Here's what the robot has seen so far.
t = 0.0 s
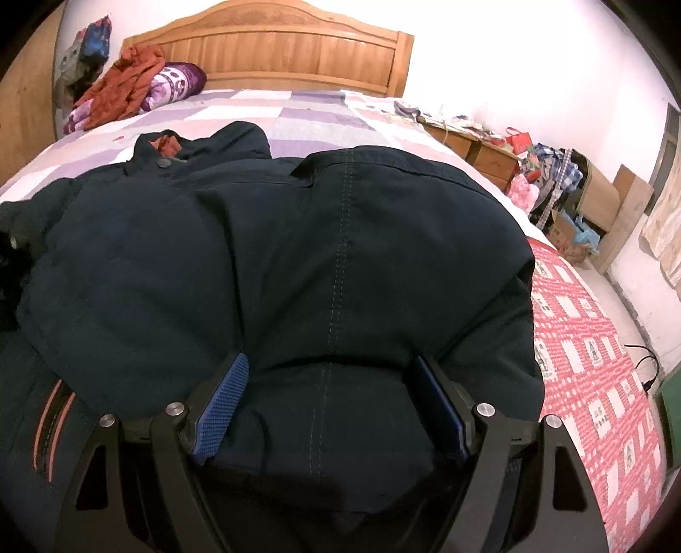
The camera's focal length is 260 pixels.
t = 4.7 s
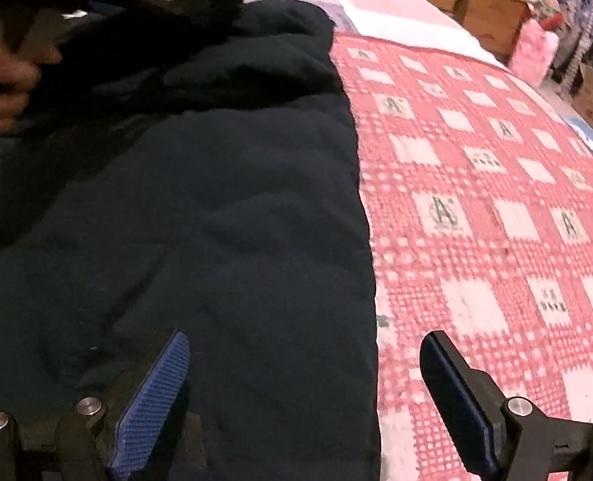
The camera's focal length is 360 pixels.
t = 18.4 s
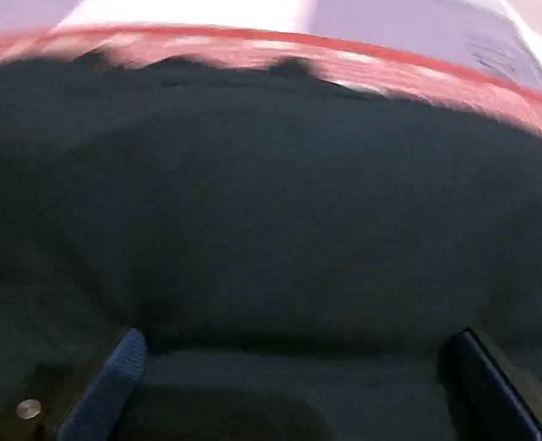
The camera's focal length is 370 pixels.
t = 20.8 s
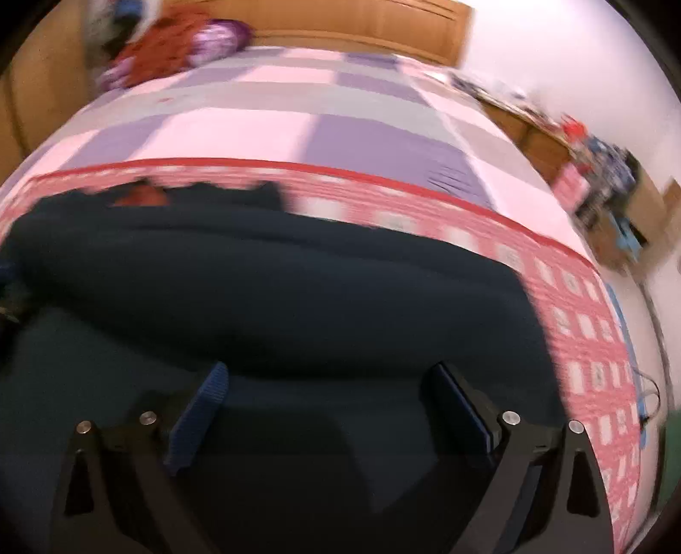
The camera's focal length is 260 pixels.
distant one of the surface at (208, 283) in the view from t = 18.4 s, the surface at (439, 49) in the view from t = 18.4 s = the surface at (439, 49) in the view from t = 18.4 s
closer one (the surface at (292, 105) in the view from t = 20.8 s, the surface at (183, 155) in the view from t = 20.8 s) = the surface at (183, 155) in the view from t = 20.8 s
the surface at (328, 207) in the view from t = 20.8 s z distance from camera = 11.1 in
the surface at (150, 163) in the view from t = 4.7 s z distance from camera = 9.1 in
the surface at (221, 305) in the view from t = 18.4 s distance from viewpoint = 4.5 in
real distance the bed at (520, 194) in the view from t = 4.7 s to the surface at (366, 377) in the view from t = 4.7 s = 10.0 in
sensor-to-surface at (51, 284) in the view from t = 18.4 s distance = 4.7 in
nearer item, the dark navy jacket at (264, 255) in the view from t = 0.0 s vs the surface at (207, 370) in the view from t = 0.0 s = the surface at (207, 370) in the view from t = 0.0 s
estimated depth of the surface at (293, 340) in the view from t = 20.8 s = 4.4 in
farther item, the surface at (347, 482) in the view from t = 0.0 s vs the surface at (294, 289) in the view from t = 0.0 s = the surface at (294, 289) in the view from t = 0.0 s
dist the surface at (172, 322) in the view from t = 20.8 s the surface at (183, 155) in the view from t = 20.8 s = 13.4 in
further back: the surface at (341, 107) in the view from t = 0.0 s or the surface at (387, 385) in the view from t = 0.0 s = the surface at (341, 107) in the view from t = 0.0 s
